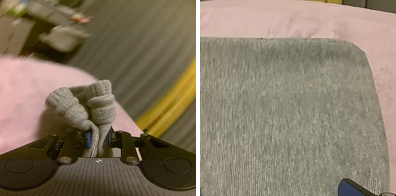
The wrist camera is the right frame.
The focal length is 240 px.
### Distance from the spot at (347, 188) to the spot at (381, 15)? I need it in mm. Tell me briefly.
413 mm

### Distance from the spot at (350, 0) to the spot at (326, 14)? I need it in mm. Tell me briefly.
676 mm

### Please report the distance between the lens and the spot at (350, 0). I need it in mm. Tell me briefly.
1003 mm, roughly.

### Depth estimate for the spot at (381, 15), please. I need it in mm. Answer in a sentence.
The spot at (381, 15) sits about 440 mm away.

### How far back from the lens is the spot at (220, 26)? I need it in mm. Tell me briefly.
Roughly 392 mm from the viewpoint.

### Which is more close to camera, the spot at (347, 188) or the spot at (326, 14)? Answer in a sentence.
The spot at (347, 188) is closer.

